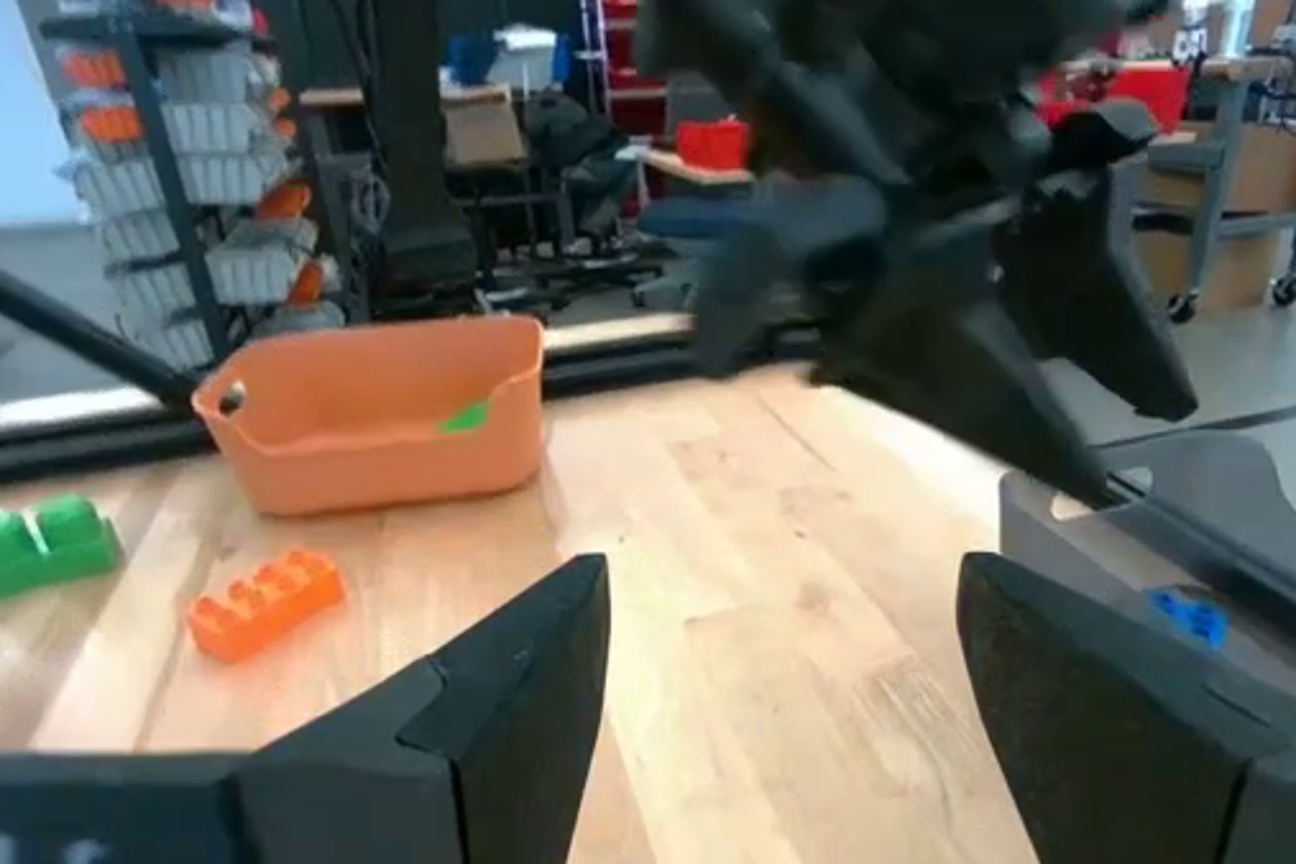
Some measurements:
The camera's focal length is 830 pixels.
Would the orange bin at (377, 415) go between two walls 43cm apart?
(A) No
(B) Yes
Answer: (B) Yes
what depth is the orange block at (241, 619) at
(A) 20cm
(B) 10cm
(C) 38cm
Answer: (C) 38cm
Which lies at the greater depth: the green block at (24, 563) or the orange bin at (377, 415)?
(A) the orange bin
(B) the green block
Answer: (A) the orange bin
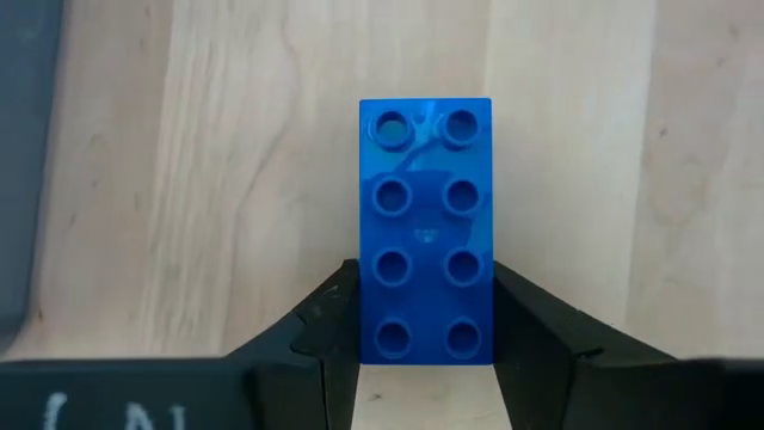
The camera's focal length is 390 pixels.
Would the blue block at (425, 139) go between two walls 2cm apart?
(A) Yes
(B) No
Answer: (B) No
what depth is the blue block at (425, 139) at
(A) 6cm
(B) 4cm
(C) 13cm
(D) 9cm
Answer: (D) 9cm
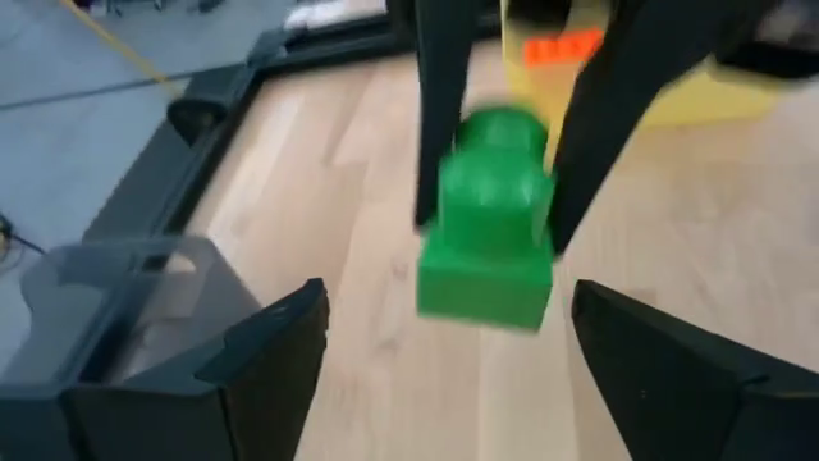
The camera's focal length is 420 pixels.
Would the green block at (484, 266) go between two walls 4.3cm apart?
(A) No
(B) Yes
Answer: (B) Yes
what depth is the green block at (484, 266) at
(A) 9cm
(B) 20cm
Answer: (A) 9cm
